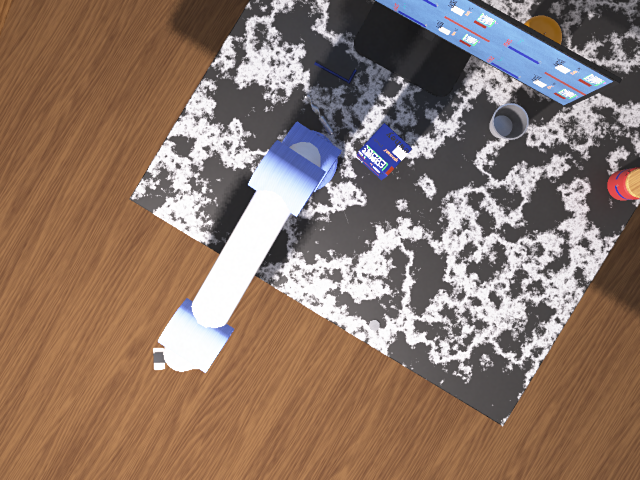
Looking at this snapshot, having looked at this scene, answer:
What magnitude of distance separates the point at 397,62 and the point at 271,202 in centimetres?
50.7

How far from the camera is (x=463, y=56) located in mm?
2289

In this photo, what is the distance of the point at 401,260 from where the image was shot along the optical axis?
2305mm

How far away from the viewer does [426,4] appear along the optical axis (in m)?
1.96

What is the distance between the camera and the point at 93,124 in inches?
118.90

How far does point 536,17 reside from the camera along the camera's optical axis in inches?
88.21

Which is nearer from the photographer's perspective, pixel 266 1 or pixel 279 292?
pixel 266 1

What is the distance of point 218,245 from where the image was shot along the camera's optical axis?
7.561 feet

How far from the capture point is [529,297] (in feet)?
7.57

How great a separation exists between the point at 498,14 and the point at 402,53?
524 millimetres

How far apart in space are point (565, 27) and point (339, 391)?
1188 millimetres

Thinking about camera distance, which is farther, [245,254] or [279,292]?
[279,292]

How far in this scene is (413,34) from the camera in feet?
7.51

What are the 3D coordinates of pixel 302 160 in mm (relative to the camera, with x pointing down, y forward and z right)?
(-135, 1952, -30)

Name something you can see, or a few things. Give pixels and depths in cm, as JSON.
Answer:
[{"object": "box", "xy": [383, 152], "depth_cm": 208.5}]

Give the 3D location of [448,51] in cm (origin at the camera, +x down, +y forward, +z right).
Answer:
(-37.6, 228.9, 25.6)

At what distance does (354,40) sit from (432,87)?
182mm

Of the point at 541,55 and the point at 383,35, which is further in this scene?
the point at 383,35
